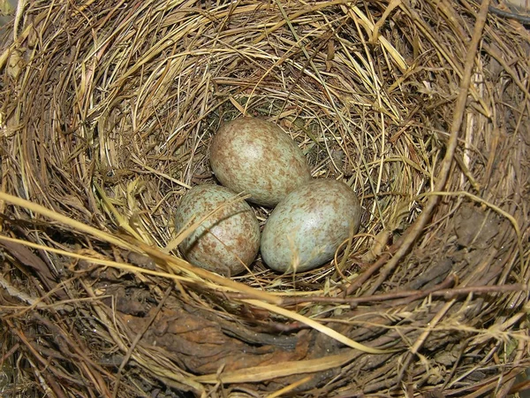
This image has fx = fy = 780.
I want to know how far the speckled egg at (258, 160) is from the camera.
8.1 inches
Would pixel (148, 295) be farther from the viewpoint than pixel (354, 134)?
No
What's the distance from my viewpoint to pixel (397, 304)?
6.7 inches
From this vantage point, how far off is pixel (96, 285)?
7.2 inches
